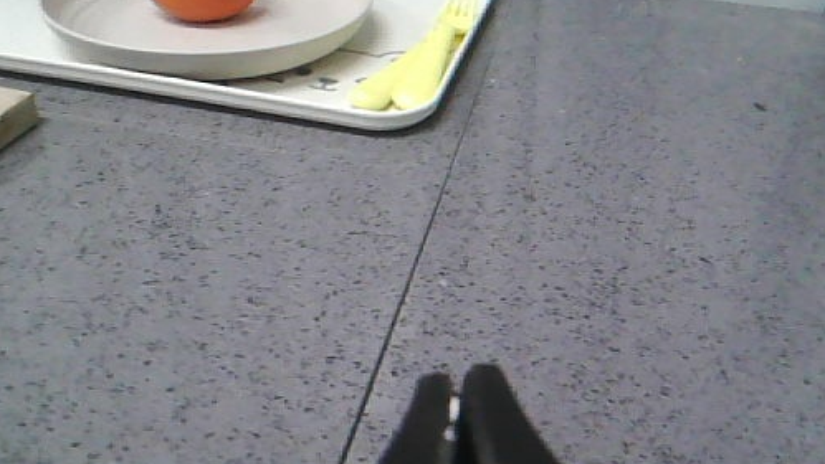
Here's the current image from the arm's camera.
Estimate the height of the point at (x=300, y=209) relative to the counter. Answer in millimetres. 0 mm
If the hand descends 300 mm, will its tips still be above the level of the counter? nope
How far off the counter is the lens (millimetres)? 207 mm
